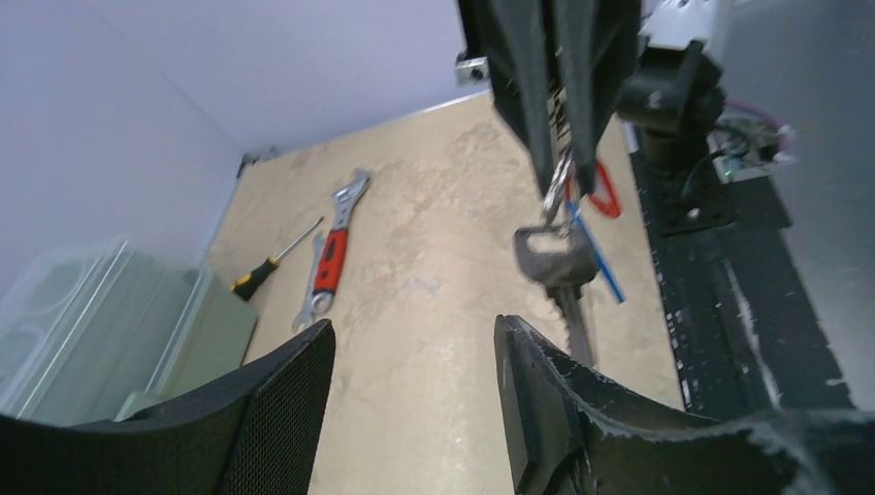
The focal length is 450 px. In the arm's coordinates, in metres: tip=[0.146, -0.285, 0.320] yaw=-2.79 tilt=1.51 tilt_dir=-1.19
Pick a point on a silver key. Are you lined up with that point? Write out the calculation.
Silver key: pixel (555, 257)
Spot straight below the gripper: (585, 486)
Error right in the image ≈ 0.048 m, ignoring height (the point only appears left of the landing spot because of the viewpoint)
Error up in the image ≈ 0.007 m
Image right, in the arm's axes = (cos(yaw), sin(yaw)) = (cos(-2.79), sin(-2.79)) = (-0.939, -0.344)
Image up, in the arm's axes = (-sin(yaw), cos(yaw)) = (0.344, -0.939)
Move = error right × image right + error up × image up = 0.048 × (-0.939, -0.344) + 0.007 × (0.344, -0.939) = (-0.043, -0.023) m
Goal = tip + move = (0.146, -0.285) + (-0.043, -0.023) = (0.103, -0.308) m
Distance to move = √((-0.043)² + (-0.023)²) = 0.049 m
Lined up (within 0.02 m)? 0.049 ≥ 0.02, so no
